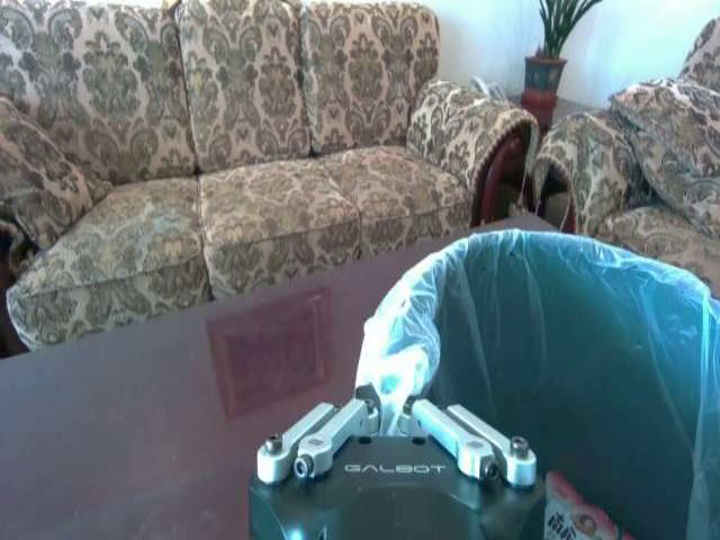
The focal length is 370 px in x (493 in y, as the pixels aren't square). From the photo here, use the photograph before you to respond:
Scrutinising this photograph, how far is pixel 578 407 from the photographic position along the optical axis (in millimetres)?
325

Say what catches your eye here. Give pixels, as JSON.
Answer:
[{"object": "red packet", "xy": [574, 520]}]

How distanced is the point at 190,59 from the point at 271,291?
108.0cm

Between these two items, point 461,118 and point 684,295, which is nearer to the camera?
point 684,295

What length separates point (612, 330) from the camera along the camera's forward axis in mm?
296

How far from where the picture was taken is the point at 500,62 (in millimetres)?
2528

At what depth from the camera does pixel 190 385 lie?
27.97 inches

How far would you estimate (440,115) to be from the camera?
71.13 inches

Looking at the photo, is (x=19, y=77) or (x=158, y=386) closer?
(x=158, y=386)

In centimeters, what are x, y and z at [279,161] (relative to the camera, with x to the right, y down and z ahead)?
(-40.0, -39.8, 173.7)

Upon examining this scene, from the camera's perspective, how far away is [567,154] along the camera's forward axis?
4.765ft

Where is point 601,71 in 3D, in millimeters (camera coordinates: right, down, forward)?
(1929, -1230, 2948)

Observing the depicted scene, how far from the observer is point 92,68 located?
1.42 metres

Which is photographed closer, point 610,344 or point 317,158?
point 610,344

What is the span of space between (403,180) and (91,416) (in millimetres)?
1234

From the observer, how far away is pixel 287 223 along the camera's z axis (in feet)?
4.26

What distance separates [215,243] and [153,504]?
79.1 centimetres

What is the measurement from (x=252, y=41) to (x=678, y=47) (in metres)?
2.85
